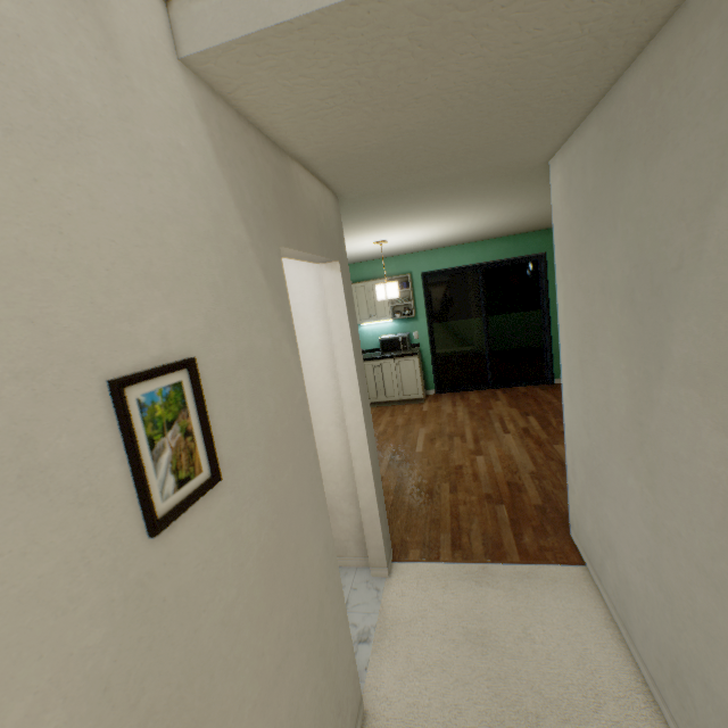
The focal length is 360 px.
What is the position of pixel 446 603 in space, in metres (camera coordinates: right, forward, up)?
(0.50, 2.20, -1.45)

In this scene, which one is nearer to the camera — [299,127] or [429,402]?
[299,127]

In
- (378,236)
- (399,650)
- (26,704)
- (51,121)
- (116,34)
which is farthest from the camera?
(378,236)

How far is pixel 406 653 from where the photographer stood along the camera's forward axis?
6.34 feet

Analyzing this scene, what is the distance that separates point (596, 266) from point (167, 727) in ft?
6.81

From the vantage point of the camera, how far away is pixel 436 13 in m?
0.87

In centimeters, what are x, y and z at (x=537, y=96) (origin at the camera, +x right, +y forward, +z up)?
(64, 135, 99)

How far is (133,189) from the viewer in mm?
716

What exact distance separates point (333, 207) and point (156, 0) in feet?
4.34

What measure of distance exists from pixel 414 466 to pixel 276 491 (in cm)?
304

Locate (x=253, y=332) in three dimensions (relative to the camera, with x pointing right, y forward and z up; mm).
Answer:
(-334, 1096, 94)

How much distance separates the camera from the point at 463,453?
13.5 feet

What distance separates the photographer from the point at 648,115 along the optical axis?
1.16 m

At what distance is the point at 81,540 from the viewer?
21.6 inches

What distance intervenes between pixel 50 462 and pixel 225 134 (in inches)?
38.5

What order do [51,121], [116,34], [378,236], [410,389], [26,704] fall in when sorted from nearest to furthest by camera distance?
[26,704] → [51,121] → [116,34] → [378,236] → [410,389]

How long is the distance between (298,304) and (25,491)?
1910mm

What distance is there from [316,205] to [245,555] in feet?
5.13

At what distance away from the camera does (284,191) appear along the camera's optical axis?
4.75 ft

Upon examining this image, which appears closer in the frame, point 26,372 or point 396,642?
point 26,372

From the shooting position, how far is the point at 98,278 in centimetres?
62

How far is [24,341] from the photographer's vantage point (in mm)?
503
